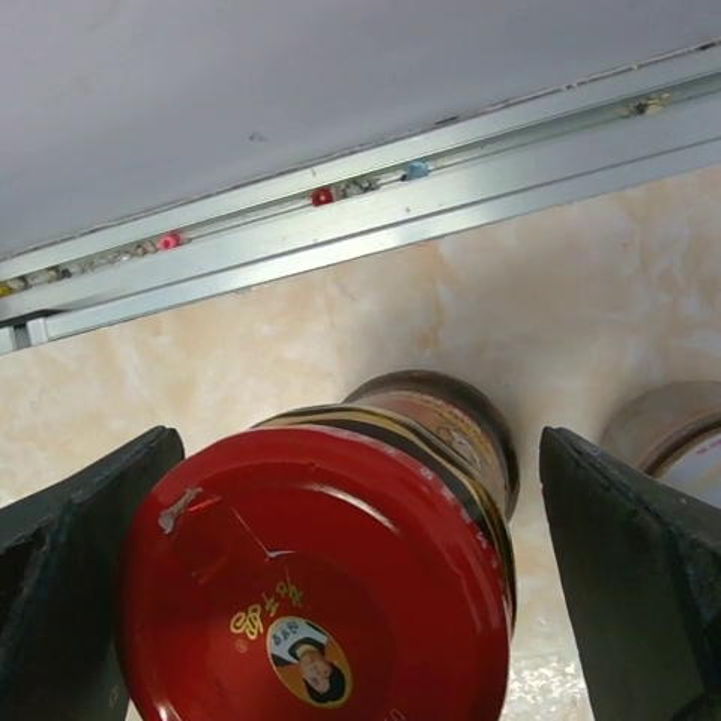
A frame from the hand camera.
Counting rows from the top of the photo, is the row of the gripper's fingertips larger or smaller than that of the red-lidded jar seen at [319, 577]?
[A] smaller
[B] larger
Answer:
[A]
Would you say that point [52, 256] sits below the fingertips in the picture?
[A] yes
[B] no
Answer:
[B]
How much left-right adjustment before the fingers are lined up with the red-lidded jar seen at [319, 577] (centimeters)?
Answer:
left: 0.5 centimetres
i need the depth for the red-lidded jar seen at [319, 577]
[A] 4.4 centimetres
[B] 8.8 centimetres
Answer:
[B]
